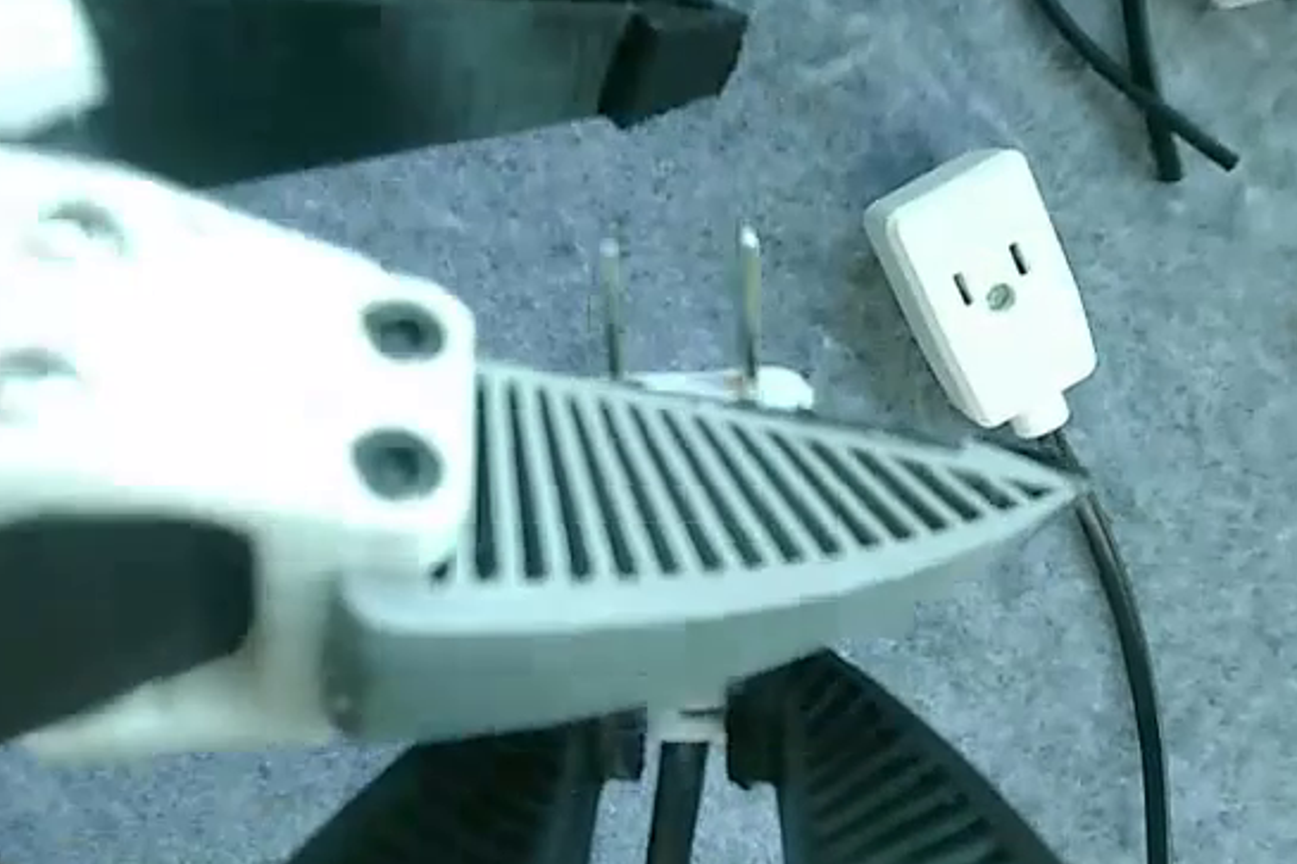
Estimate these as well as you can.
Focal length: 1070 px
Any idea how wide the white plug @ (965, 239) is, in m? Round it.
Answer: approximately 0.03 m
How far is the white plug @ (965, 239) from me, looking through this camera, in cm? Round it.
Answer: approximately 20 cm
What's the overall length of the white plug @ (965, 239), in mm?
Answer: approximately 56 mm
